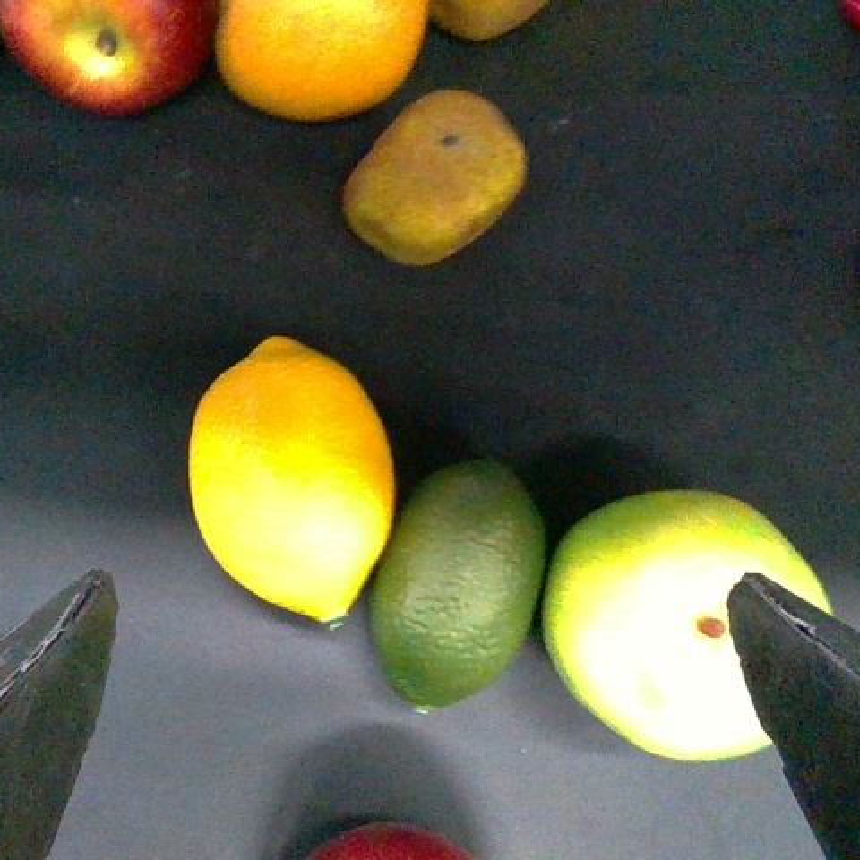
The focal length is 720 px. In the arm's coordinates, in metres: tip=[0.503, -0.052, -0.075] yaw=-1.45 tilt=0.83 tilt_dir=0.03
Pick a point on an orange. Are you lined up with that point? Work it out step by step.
Orange: at (309, 61)
Going straight down, the gripper lands at: (329, 636)
Offset right in the picture ≈ -0.016 m
Offset up in the picture ≈ 0.196 m
Picture right, in the arm's axes = (cos(yaw), sin(yaw)) = (cos(-1.45), sin(-1.45)) = (0.121, -0.993)
Picture up, in the arm's axes = (-sin(yaw), cos(yaw)) = (0.993, 0.121)
Move = offset right × picture right + offset up × picture up = -0.016 × (0.121, -0.993) + 0.196 × (0.993, 0.121) = (0.193, 0.040) m
Target = tip + move = (0.503, -0.052) + (0.193, 0.040) = (0.696, -0.012) m
Length of the move = √(0.193² + 0.040²) = 0.197 m
Lined up (within 0.02 m)? 0.197 ≥ 0.02, so no
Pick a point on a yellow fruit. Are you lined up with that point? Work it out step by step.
Yellow fruit: at (292, 466)
Going straight down, the gripper lands at: (329, 636)
Offset right in the picture ≈ -0.016 m
Offset up in the picture ≈ 0.044 m
Picture right, in the arm's axes = (cos(yaw), sin(yaw)) = (cos(-1.45), sin(-1.45)) = (0.121, -0.993)
Picture up, in the arm's axes = (-sin(yaw), cos(yaw)) = (0.993, 0.121)
Move = offset right × picture right + offset up × picture up = -0.016 × (0.121, -0.993) + 0.044 × (0.993, 0.121) = (0.042, 0.021) m
Target = tip + move = (0.503, -0.052) + (0.042, 0.021) = (0.545, -0.031) m
Length of the move = √(0.042² + 0.021²) = 0.047 m
Lined up (within 0.02 m)? 0.047 ≥ 0.02, so no
